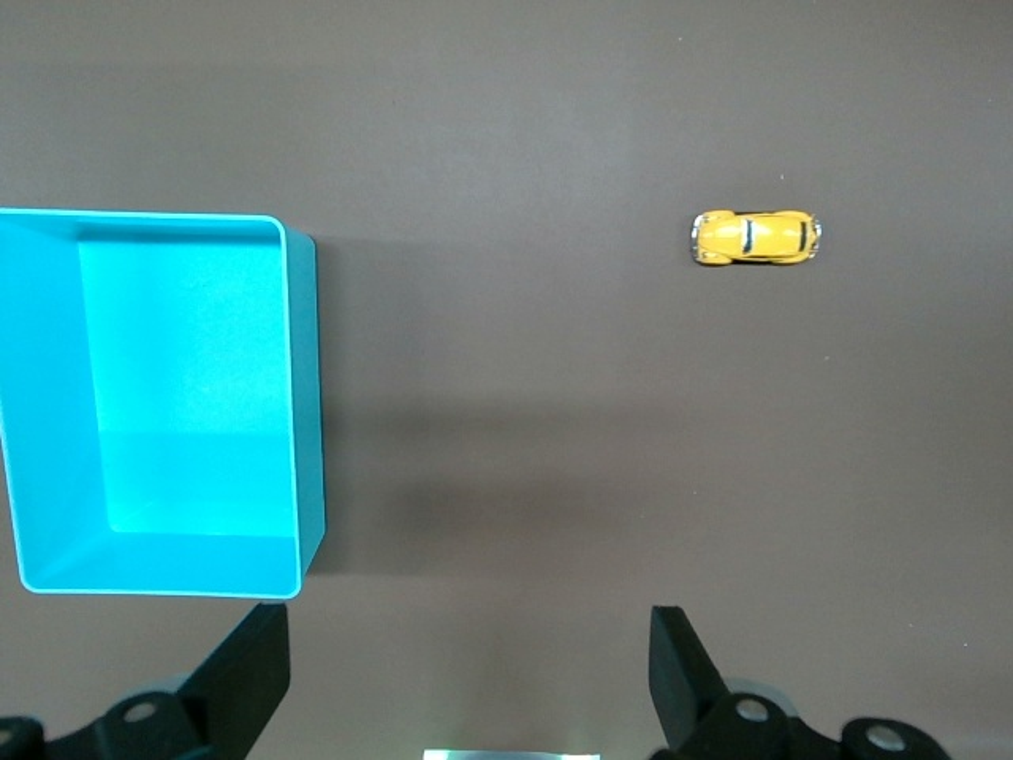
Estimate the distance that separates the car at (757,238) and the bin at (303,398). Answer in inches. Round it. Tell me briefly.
As the crow flies, the car at (757,238) to the bin at (303,398) is 16 in.
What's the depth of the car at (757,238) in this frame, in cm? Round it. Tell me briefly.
From the viewpoint of this photo, the car at (757,238) is 53 cm away.
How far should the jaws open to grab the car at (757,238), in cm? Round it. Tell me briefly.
The car at (757,238) measures 4 cm across.
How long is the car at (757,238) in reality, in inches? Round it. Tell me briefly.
The longest side of the car at (757,238) is approximately 5 in.
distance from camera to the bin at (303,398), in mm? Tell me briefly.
The depth of the bin at (303,398) is 523 mm.
